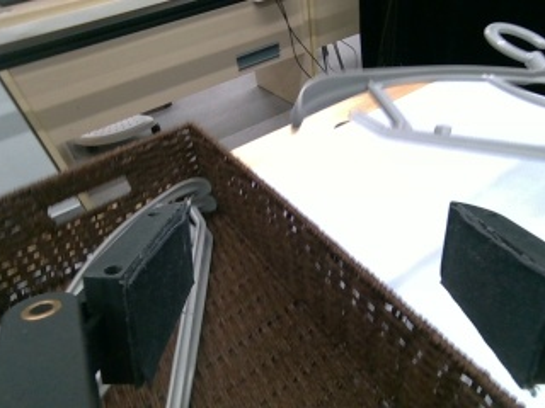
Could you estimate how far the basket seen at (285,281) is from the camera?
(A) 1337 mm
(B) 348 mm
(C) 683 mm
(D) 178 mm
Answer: (B) 348 mm
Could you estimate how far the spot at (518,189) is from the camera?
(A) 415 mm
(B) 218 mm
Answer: (A) 415 mm
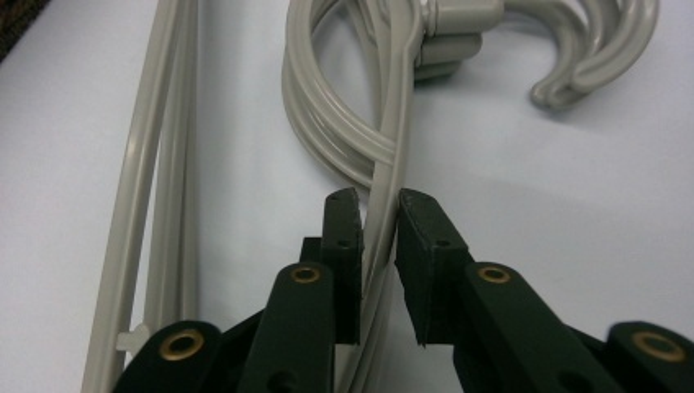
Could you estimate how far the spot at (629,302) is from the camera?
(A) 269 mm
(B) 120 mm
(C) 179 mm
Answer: (B) 120 mm
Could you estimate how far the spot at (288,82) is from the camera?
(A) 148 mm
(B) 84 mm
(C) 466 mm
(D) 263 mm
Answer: (A) 148 mm
